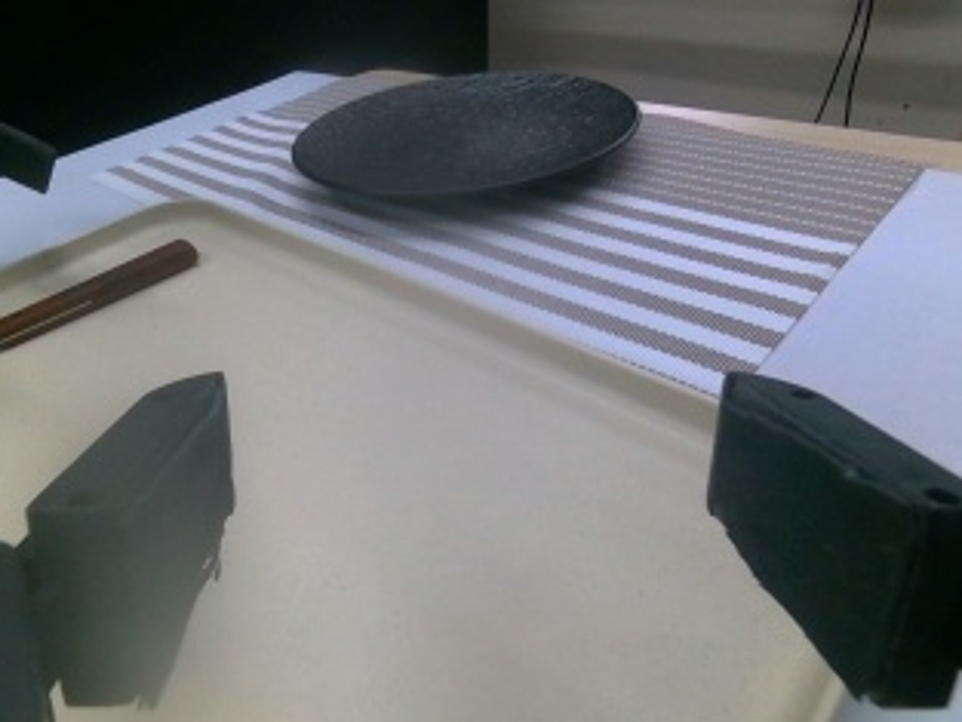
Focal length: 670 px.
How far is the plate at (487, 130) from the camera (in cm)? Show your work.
Physical span: about 20.1 cm
Edges: (293, 156), (637, 113)
Span in pixels = sqrt((637 - 293)^2 + (156 - 113)^2) = 347 px
Depth = focal length * physical span / span in pixels = 670 * 20.1 / 347 = 38.8 cm
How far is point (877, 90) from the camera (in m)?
1.225
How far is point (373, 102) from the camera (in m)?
0.471
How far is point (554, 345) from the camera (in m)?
0.237
